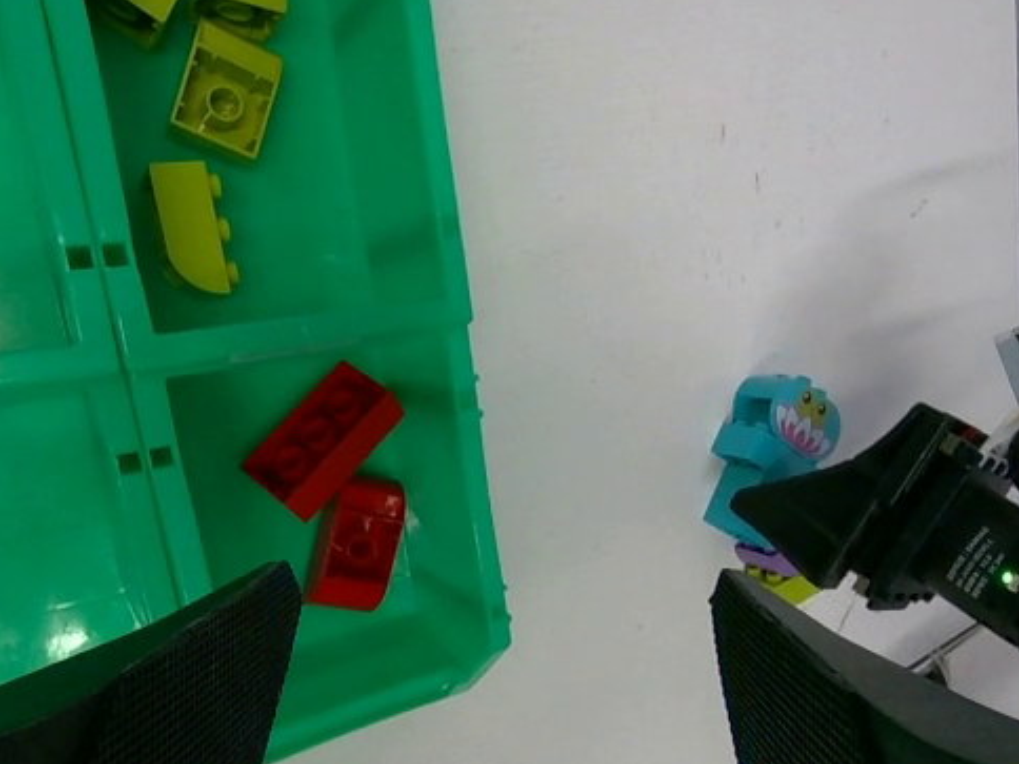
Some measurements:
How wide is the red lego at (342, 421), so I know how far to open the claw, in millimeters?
36mm
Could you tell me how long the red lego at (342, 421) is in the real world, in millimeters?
63mm
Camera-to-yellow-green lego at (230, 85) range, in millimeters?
313mm
